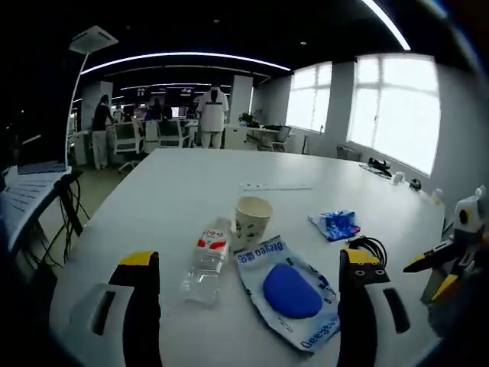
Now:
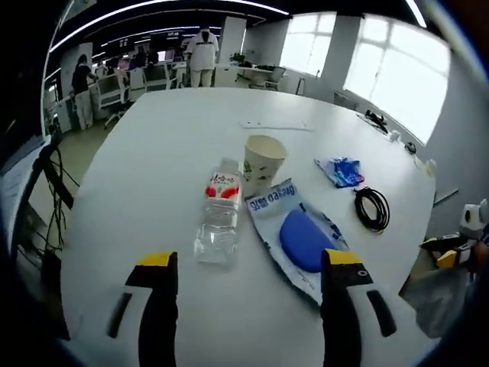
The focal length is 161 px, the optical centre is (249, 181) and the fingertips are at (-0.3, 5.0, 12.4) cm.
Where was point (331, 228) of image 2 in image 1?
[319, 279]
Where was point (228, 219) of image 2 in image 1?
[213, 265]
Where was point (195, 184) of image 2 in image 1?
[190, 235]
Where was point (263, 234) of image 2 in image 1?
[247, 283]
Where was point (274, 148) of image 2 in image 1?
[262, 208]
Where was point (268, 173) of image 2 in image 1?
[256, 231]
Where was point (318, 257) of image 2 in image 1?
[301, 304]
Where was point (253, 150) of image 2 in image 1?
[240, 210]
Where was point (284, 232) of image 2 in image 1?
[268, 282]
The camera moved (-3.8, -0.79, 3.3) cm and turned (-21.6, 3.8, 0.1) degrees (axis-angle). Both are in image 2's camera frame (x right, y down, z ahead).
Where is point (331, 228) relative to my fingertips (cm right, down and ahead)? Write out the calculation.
Same point in image 1: (319, 279)
Lens distortion: noticeable, but triangulation still works here
Corrected for the turn = (319, 279) rotated by (21.6, -3.8, -0.1) degrees = (298, 207)
Shift in x = 298 - 331 = -33 px
Pixels from centre = 298 - 249 = 49 px
Depth = (focal length * move right - pixels from centre * move ahead) / shift = (161 * (-3.8) - 49 * 3.3) / (-33) = (-611.8 - 161.7) / (-33) = -773.5 / (-33) = 23.4 cm
Right of the camera ≈ 13.7 cm
Down from the camera ≈ 7.9 cm
Offset = (right, down, depth) - fingertips = (13.7, 7.9, 23.4) - (-0.3, 5.0, 12.4) = (14.0, 2.9, 11.0) cm
Would the fingertips close on that exact spot? no
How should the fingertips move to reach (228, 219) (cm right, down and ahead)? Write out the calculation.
Same point in image 1: (213, 265)
Lens distortion: too large to triangulate
Depth by eye ≈ 18.7 cm
Right of the camera = (x - centre x) * depth / focal length = (228 - 249) * 18.7 / 161 = -2.4 cm
Down from the camera = (y - centre y) * depth / focal length = (219 - 181) * 18.7 / 161 = 4.4 cm
Offset = (right, down, depth) - fingertips = (-2.4, 4.4, 18.7) - (-0.3, 5.0, 12.4) = (-2.1, -0.6, 6.3) cm
Would the fingertips close on that exact spot? no
